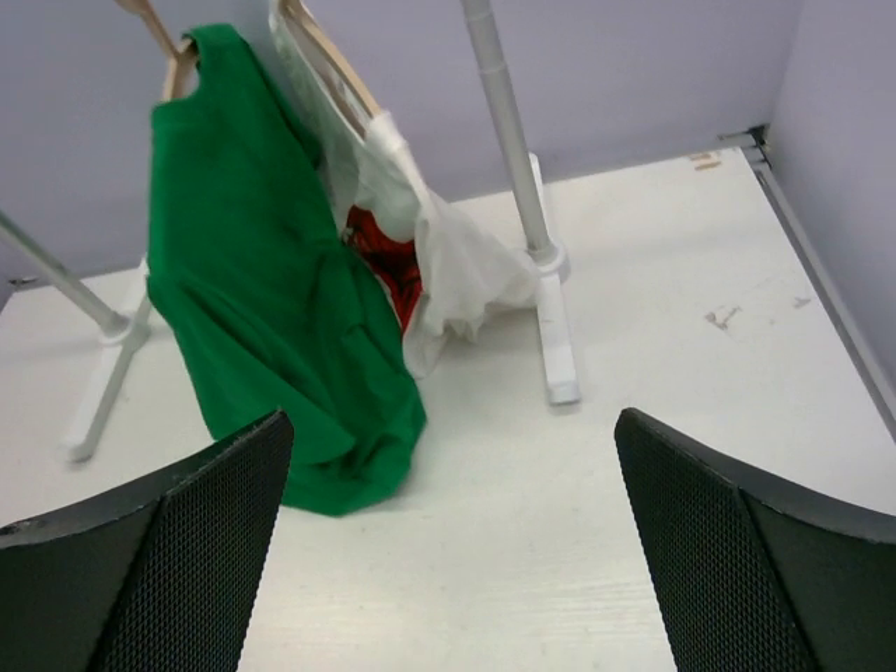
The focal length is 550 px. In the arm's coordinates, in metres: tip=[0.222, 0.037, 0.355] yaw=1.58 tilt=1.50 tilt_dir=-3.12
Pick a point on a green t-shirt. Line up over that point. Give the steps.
Green t-shirt: pixel (282, 318)
Where the gripper would land: (565, 621)
Error right in the picture ≈ -0.216 m
Error up in the picture ≈ 0.237 m
Picture right, in the arm's axes = (cos(yaw), sin(yaw)) = (cos(1.58), sin(1.58)) = (-0.009, 1.000)
Picture up, in the arm's axes = (-sin(yaw), cos(yaw)) = (-1.000, -0.009)
Move = error right × picture right + error up × picture up = -0.216 × (-0.009, 1.000) + 0.237 × (-1.000, -0.009) = (-0.235, -0.218) m
Goal = tip + move = (0.222, 0.037) + (-0.235, -0.218) = (-0.013, -0.181) m
Length of the move = √((-0.235)² + (-0.218)²) = 0.321 m
Already lined up (within 0.02 m)? 0.321 ≥ 0.02, so no
